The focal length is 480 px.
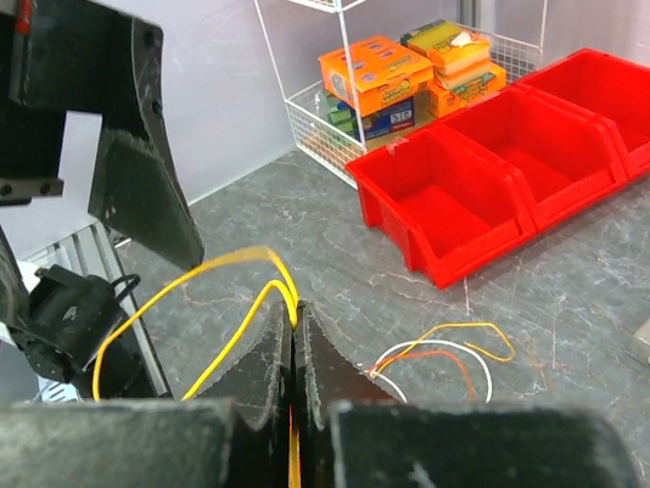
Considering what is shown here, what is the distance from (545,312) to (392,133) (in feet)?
1.137

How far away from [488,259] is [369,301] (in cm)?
12.7

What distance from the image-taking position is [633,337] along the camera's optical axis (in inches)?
15.77

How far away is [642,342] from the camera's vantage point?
15.53 inches

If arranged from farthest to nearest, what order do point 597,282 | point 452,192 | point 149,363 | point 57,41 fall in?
point 452,192 > point 149,363 > point 597,282 > point 57,41

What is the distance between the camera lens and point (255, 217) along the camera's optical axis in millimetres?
650

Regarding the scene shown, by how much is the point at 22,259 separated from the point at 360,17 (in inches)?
25.26

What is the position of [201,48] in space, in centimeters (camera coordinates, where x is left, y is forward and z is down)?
(17.4, 66.5, -27.5)

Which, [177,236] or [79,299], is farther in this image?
[79,299]

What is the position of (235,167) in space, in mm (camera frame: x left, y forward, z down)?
(142, 750, -121)

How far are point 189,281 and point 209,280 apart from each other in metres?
0.028

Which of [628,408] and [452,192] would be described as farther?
[452,192]

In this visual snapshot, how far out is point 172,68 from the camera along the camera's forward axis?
2.161ft

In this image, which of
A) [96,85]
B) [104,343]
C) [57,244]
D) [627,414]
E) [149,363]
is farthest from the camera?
[57,244]

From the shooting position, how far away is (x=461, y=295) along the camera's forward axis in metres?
0.493

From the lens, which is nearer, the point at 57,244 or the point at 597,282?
the point at 597,282

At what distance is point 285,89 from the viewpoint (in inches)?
29.97

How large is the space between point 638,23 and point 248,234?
0.584m

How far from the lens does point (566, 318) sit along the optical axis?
1.478 feet

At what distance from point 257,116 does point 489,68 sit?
0.350 meters

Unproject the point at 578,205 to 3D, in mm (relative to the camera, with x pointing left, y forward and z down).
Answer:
(-260, 501, -40)

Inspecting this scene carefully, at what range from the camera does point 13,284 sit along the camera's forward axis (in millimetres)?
135

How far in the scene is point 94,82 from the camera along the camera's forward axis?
0.220 metres
